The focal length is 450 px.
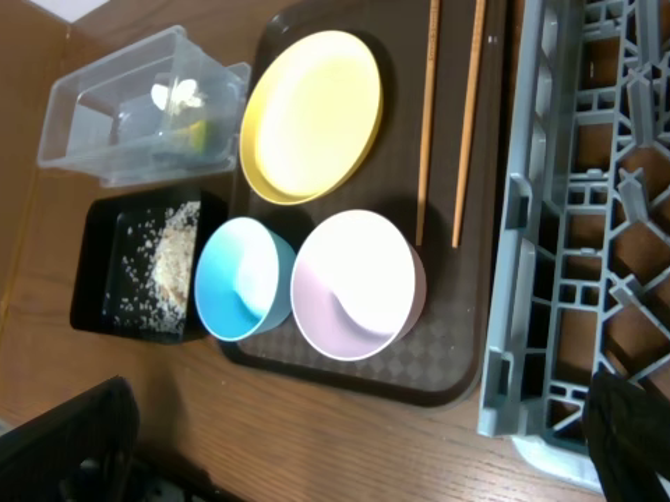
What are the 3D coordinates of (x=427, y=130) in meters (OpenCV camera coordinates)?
(0.080, -0.104, 0.386)

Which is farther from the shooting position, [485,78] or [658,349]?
[485,78]

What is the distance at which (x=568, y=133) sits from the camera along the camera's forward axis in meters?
0.300

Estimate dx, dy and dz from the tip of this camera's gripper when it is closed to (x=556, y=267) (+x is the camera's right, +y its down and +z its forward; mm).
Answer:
(144, -24, 200)

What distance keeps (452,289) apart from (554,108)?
0.486 ft

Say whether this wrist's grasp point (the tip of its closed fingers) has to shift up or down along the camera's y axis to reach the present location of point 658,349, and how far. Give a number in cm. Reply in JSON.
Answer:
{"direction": "down", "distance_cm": 2.6}

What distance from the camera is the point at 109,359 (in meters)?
0.640

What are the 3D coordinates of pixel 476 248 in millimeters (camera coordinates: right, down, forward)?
(109, -2, 344)

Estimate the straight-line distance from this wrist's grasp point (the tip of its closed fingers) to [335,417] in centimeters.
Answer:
32.5

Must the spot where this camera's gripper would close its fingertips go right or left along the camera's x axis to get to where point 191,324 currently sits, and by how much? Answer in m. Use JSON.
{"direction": "left", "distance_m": 0.157}

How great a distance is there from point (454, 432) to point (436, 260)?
5.21 inches

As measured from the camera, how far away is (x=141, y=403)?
1.896 feet

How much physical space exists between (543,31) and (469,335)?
8.25 inches

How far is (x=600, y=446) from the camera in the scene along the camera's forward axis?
8.1 cm

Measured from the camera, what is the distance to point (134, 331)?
60.8cm

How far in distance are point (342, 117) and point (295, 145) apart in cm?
6.4

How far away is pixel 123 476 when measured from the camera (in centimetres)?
9.6

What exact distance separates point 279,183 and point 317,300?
154mm

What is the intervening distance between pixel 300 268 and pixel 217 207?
185mm

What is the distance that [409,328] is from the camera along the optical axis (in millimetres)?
352

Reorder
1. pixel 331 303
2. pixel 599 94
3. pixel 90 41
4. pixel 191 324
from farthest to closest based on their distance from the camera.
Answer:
pixel 90 41 > pixel 191 324 > pixel 331 303 > pixel 599 94

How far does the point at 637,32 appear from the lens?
0.296 metres

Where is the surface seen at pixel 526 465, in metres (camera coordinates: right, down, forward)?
(0.130, 0.145, 0.301)

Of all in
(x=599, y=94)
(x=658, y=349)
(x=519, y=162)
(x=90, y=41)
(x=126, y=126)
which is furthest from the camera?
(x=90, y=41)

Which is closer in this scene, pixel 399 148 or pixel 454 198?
pixel 454 198

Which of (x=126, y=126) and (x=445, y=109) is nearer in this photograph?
(x=445, y=109)

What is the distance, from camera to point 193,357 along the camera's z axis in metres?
0.532
